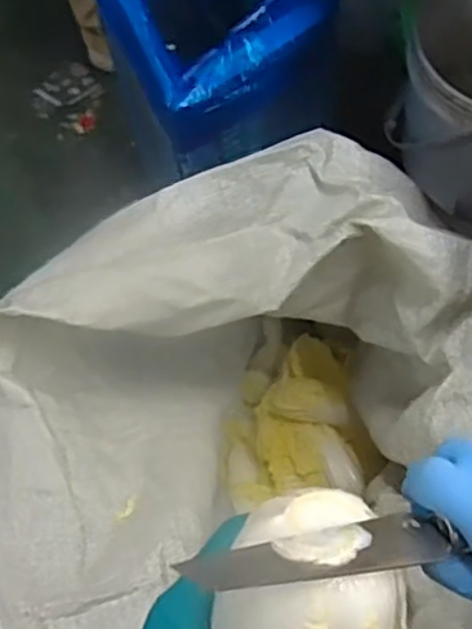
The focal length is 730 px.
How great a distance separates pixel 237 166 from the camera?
687mm

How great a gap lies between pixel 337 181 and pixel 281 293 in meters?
0.119

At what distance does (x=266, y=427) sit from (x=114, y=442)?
320 mm

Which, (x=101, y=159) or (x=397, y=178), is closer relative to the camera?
(x=397, y=178)

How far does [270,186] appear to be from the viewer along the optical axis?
2.289 ft

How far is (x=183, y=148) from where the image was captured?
2.816ft

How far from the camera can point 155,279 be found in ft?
2.112

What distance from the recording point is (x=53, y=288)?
63.8 centimetres

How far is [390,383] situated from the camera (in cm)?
81.0

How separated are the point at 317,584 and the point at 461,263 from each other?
418mm

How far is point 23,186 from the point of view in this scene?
1488mm

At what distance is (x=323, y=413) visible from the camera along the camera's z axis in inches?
36.59

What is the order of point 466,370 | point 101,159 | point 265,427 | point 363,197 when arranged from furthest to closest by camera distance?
point 101,159 → point 265,427 → point 363,197 → point 466,370

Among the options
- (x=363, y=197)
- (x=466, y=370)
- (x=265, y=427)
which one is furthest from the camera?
(x=265, y=427)

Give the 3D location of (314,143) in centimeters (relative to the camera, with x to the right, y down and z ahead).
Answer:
(7.7, -16.7, 69.3)

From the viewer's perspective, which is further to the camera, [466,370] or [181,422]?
[181,422]

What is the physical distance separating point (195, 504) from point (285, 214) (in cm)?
28.7

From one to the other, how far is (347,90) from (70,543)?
912 mm

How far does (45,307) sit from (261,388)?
0.416 m

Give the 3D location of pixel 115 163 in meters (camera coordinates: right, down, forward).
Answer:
(-0.239, -0.310, 1.483)

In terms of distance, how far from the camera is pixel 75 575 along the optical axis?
543mm

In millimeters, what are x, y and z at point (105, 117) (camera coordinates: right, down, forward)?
(-267, -412, 1516)

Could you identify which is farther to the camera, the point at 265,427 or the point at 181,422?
the point at 265,427
